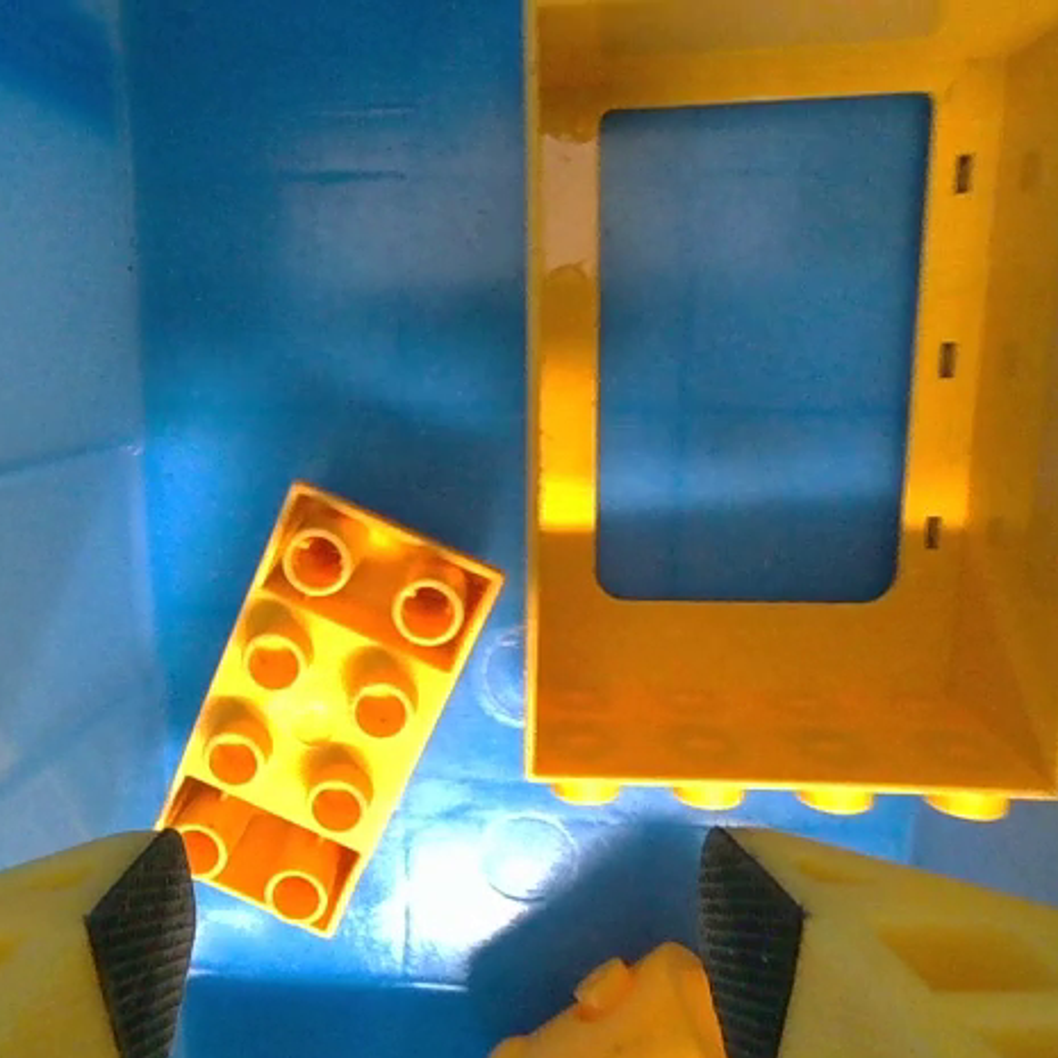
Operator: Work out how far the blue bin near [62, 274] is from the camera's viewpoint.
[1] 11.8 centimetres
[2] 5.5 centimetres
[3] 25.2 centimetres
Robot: 1
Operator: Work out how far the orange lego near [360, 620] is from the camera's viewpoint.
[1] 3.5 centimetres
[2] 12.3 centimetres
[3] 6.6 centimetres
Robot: 2
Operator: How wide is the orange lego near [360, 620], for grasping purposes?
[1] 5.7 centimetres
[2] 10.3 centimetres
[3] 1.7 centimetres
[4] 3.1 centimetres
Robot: 4
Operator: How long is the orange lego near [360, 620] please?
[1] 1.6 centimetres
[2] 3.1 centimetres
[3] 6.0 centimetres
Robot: 3
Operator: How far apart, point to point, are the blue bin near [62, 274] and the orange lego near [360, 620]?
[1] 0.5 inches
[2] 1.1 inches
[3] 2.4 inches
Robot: 3
